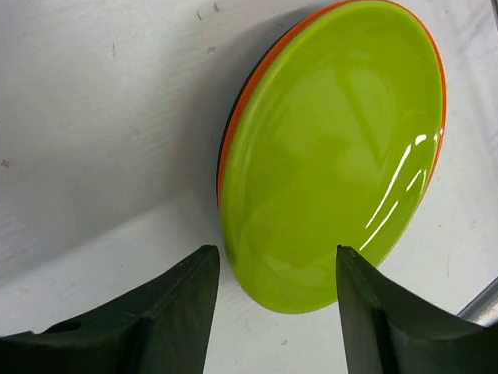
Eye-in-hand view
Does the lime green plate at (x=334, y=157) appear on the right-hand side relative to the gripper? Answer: Yes
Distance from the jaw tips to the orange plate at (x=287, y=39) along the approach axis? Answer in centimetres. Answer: 6.2 centimetres in the pointing direction.
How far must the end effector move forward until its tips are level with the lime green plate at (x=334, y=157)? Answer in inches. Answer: Around 2.7 inches to go.
